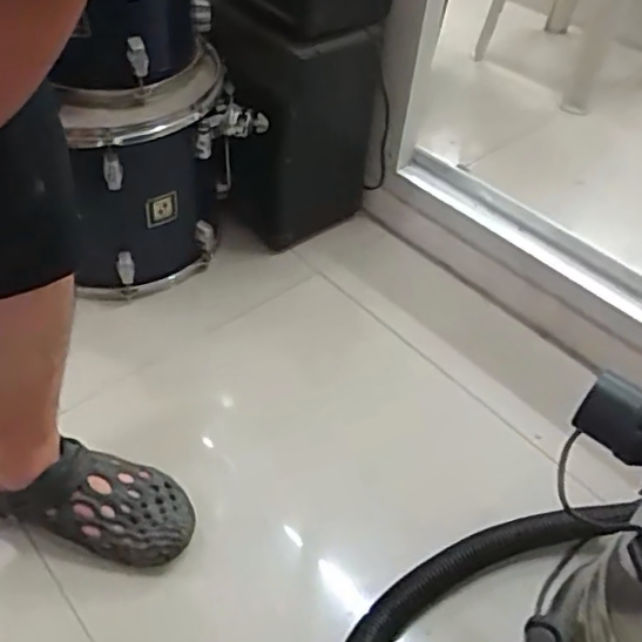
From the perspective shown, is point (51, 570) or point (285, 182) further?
point (285, 182)

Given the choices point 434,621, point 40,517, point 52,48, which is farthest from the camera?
point 434,621

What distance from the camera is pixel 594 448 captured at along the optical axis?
3.221 ft

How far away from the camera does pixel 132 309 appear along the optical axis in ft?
3.746

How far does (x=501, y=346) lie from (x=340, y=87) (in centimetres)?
50.3

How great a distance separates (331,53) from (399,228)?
14.23 inches

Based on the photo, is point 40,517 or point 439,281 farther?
point 439,281

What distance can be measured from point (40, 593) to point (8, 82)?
2.015ft

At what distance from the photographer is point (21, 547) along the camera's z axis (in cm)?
84.8

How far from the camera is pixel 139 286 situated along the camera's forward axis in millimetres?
1112

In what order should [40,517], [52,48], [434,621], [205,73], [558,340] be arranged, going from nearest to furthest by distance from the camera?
[52,48]
[40,517]
[434,621]
[205,73]
[558,340]

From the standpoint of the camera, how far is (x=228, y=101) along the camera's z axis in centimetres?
107.2

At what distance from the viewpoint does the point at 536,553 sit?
0.920 m

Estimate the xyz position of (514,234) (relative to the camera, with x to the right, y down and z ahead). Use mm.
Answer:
(312, -142, 1161)

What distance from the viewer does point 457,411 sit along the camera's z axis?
3.540 feet

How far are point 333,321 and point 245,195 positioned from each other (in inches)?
10.30

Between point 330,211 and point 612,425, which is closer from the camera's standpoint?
point 612,425

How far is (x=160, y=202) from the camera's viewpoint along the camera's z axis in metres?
1.058

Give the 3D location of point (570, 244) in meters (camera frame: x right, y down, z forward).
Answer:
(0.405, -0.126, 1.174)

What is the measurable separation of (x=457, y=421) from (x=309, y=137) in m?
0.507

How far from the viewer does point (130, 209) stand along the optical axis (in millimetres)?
1040

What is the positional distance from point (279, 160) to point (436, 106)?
738 millimetres

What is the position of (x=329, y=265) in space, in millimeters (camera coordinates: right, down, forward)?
(14, -99, 1254)
